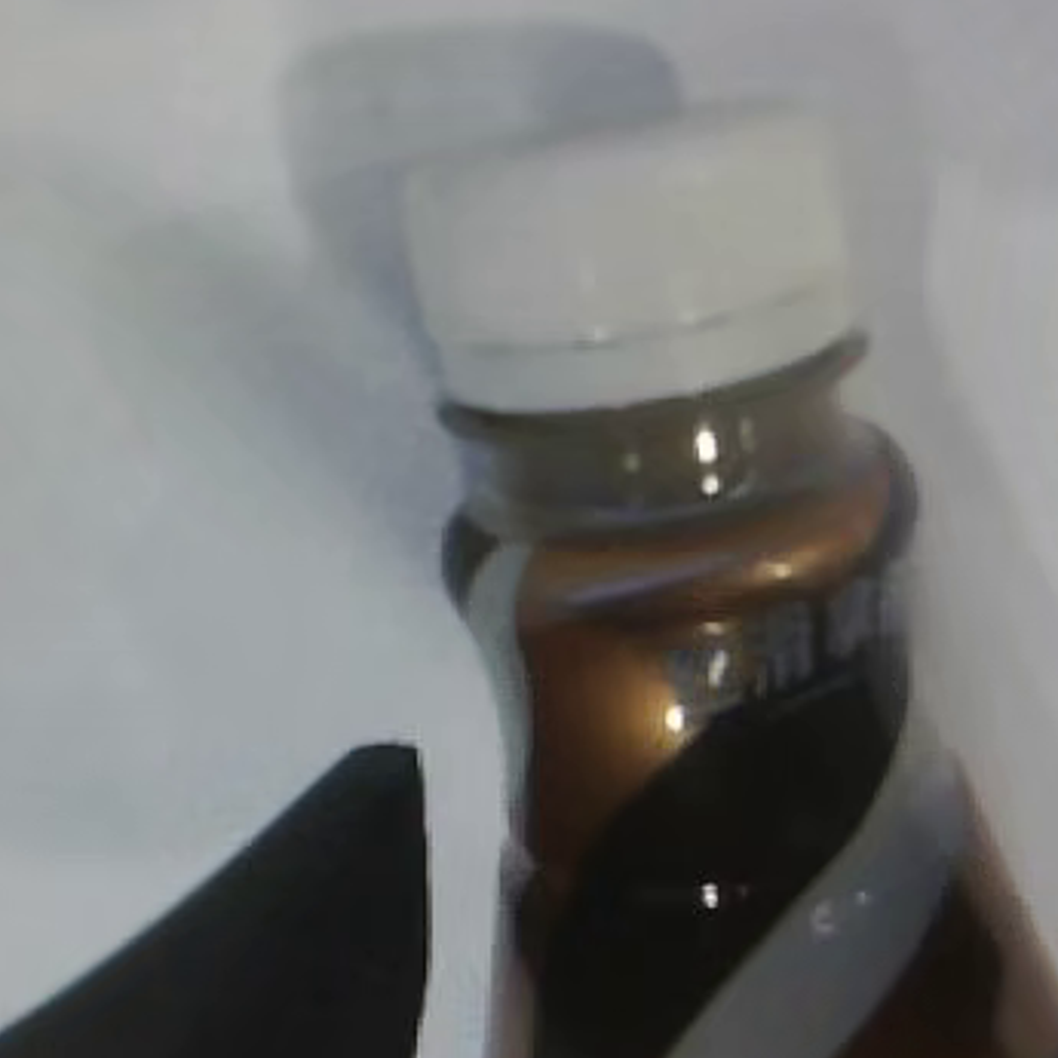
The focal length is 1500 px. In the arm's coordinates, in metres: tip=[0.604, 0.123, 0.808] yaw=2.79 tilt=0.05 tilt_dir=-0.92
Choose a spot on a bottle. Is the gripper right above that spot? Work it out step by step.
Bottle: pixel (780, 1016)
Going straight down, the gripper lands at: (773, 850)
Offset right in the picture ≈ 0.001 m
Offset up in the picture ≈ -0.002 m
Picture right, in the arm's axes = (cos(yaw), sin(yaw)) = (cos(2.79), sin(2.79)) = (-0.939, 0.344)
Picture up, in the arm's axes = (-sin(yaw), cos(yaw)) = (-0.344, -0.939)
Move = offset right × picture right + offset up × picture up = 0.001 × (-0.939, 0.344) + (-0.002) × (-0.344, -0.939) = (0.000, 0.002) m
Goal = tip + move = (0.604, 0.123) + (0.000, 0.002) = (0.604, 0.125) m
Length of the move = √(0.000² + 0.002²) = 0.002 m
Lined up (within 0.02 m)? 0.002 < 0.02, so yes
